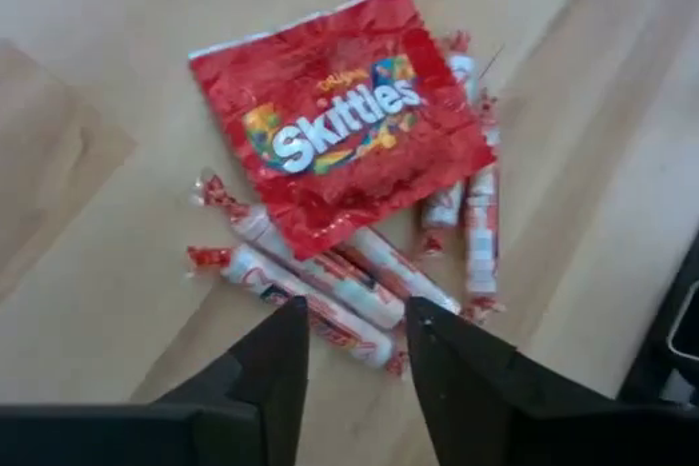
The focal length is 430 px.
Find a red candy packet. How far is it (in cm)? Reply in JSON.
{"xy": [335, 94], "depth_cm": 13.7}
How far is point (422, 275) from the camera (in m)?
0.15
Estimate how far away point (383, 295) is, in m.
0.14
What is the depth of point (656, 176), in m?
0.21
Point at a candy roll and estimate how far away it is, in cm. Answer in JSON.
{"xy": [246, 267], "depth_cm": 12.9}
